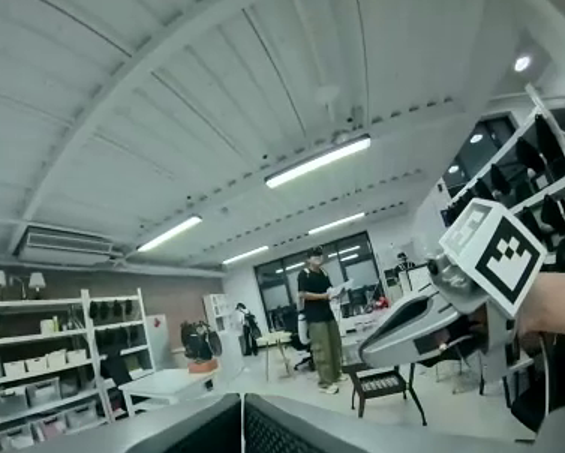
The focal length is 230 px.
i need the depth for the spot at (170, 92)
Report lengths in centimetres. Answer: 165.6
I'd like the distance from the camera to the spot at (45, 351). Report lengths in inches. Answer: 70.0
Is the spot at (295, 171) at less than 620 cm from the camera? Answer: Yes.
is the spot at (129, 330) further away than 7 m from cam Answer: No.
